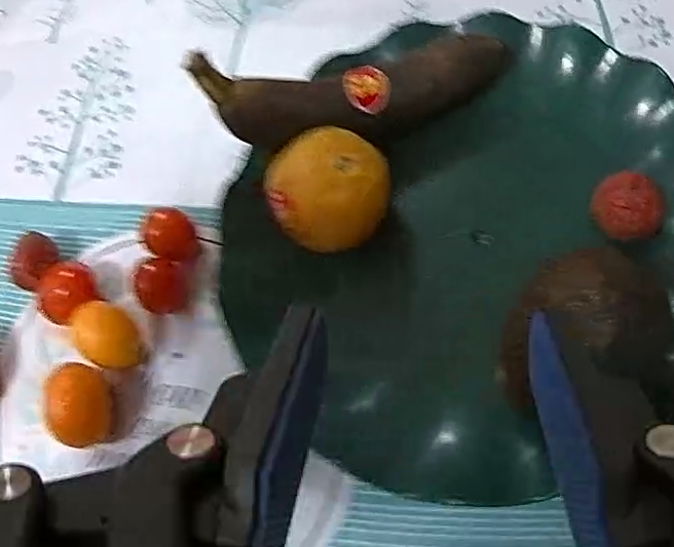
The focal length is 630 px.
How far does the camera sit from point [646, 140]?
approx. 26.9 centimetres
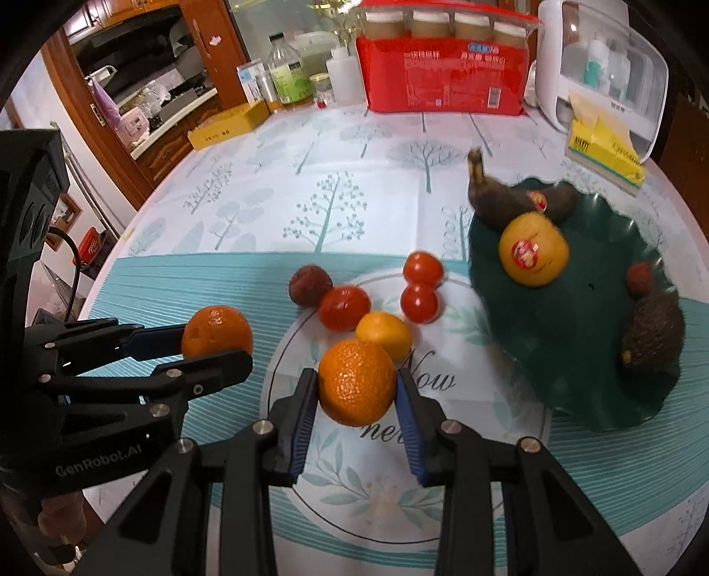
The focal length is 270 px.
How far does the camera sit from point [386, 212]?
approx. 24.8 centimetres
